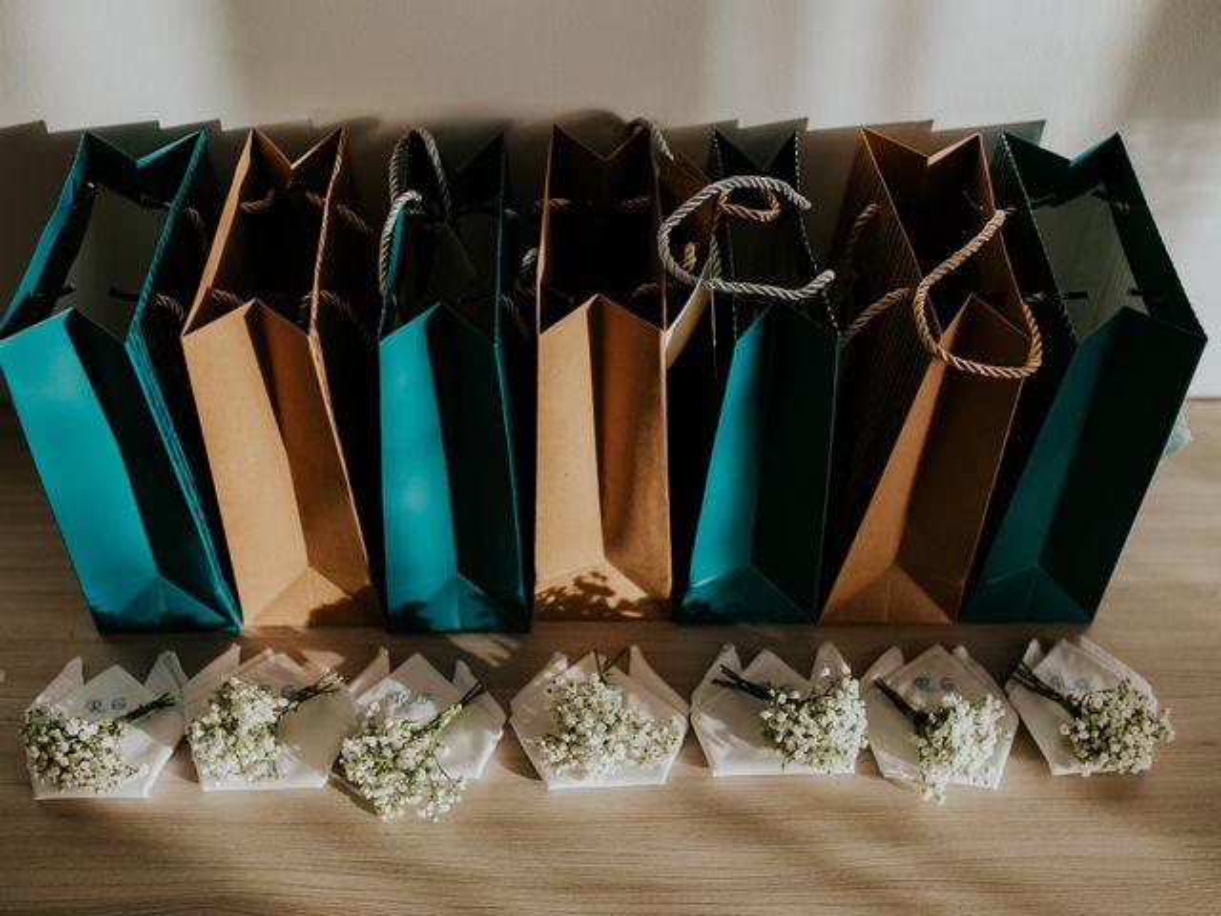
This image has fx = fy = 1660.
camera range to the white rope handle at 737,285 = 86 centimeters
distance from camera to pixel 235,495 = 91 centimeters
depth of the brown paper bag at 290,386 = 87 centimeters
